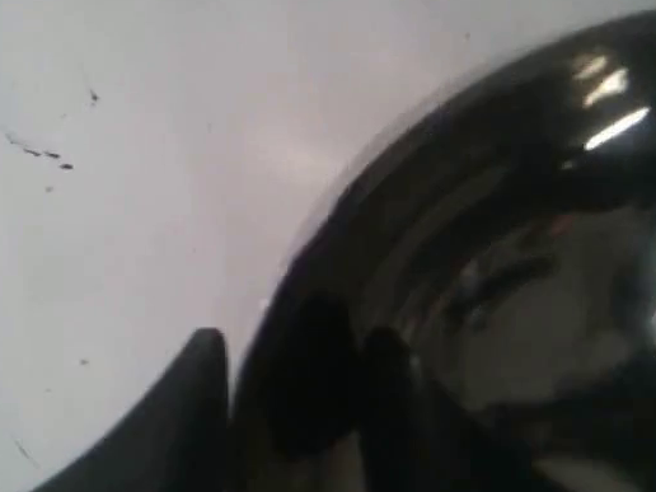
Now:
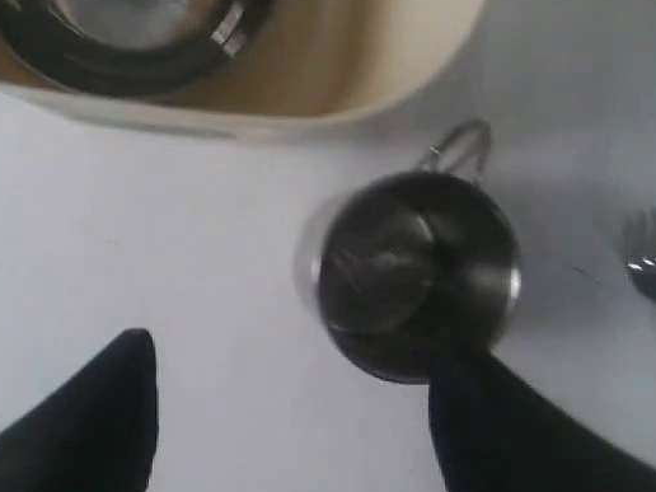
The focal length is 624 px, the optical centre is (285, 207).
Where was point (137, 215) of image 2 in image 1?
out of view
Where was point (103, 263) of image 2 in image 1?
out of view
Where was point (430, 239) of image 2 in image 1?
out of view
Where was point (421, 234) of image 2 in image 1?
out of view
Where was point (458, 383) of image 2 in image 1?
on the gripper
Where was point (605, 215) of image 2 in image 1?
out of view
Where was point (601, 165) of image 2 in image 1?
out of view
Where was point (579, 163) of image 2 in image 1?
out of view
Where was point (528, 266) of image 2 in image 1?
out of view
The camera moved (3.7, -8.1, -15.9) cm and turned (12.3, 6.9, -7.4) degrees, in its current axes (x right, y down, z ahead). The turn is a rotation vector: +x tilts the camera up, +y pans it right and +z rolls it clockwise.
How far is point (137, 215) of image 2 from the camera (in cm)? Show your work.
Match in image 1: out of view, so can't triangulate
Depth by eye ≈ 30.2 cm
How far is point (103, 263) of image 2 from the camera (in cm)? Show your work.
Match in image 1: out of view, so can't triangulate
Depth by eye ≈ 29.8 cm
